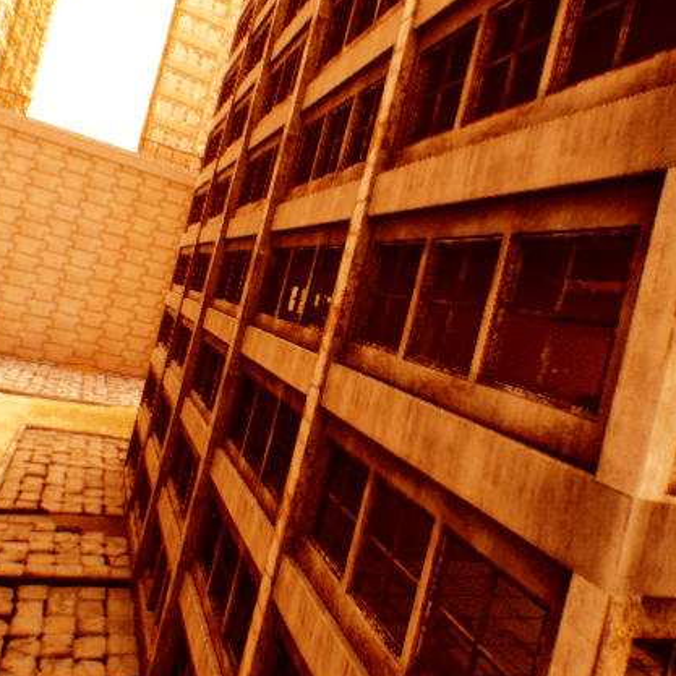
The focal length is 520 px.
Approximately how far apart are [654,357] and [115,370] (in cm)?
4581

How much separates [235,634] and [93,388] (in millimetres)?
31560

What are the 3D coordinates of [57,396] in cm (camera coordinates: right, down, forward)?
(-1836, 366, 3339)

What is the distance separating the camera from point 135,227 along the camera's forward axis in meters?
43.0

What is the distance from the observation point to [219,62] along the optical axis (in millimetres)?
52254

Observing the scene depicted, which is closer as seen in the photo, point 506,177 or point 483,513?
point 483,513

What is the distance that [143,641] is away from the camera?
48.7 feet

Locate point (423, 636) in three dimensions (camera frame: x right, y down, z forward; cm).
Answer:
(83, 293, 543)

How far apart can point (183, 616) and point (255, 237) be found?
9.30 metres

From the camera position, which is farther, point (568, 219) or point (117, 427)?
point (117, 427)

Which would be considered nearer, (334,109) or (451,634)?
(451,634)

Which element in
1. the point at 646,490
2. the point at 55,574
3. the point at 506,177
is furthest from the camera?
the point at 55,574

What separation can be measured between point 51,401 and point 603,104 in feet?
117

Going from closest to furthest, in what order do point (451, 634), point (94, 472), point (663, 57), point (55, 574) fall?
point (663, 57)
point (451, 634)
point (55, 574)
point (94, 472)

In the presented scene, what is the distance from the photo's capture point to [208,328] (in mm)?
16130

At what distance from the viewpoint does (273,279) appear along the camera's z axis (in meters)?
12.5

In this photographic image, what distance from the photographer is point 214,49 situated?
2048 inches

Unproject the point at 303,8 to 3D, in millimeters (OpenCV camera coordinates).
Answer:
(-1033, -9779, 14621)

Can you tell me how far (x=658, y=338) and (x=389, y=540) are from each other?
7.38 m

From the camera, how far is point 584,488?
3969mm

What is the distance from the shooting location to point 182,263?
25748mm

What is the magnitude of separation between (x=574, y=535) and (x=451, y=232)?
352cm

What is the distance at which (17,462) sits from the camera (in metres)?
24.0
